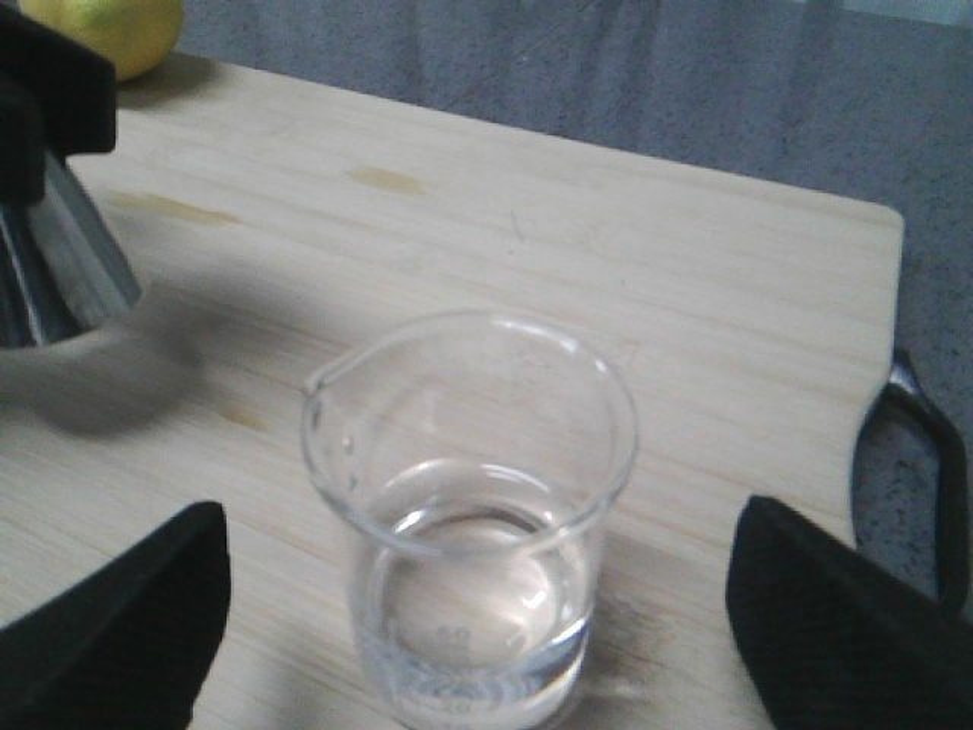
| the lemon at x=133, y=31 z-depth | 0.320 metres. |
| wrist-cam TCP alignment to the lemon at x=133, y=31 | 0.150 metres left, 0.085 metres up. |
